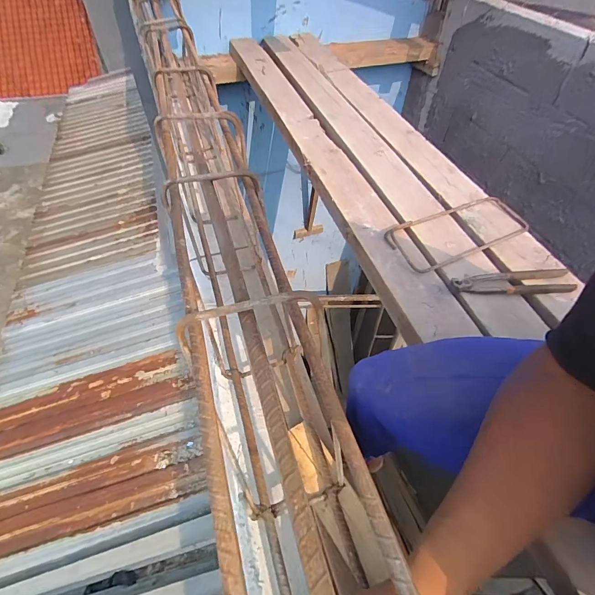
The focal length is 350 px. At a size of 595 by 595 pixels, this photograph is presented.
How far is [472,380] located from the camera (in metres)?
0.430

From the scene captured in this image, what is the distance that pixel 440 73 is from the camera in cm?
172.7

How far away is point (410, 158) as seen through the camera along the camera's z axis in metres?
0.899

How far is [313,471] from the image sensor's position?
0.448 m

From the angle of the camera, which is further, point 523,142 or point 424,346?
point 523,142

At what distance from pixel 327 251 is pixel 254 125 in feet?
3.637

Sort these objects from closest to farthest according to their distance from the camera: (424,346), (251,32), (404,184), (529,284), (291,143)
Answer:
(424,346)
(529,284)
(404,184)
(291,143)
(251,32)

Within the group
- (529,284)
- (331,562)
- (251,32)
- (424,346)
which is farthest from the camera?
(251,32)

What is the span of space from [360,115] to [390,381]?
86.8cm

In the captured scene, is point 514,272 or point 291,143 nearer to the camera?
point 514,272

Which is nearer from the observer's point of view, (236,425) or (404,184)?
(236,425)

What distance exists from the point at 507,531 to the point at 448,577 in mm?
62

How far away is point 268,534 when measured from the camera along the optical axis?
0.403 meters

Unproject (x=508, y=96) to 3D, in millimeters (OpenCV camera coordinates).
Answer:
(844, -804, 1382)

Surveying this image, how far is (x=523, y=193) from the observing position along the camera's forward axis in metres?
1.439

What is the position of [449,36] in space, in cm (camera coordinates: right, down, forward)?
(71.1, -122.1, 161.8)

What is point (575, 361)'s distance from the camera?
0.283m

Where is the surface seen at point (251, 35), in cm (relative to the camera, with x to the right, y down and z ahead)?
(-20.2, -114.1, 151.0)

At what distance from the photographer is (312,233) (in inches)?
95.95

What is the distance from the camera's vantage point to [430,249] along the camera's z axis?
70.8cm

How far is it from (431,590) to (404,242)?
1.895 ft

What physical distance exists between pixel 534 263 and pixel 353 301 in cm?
162.4

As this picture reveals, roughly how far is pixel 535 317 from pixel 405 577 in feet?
1.889
